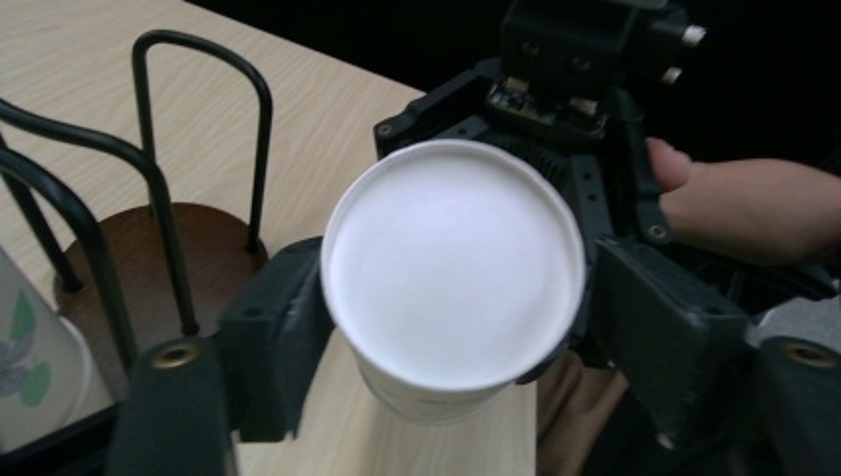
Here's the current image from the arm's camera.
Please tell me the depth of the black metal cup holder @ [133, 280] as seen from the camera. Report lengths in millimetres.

Approximately 233 mm.

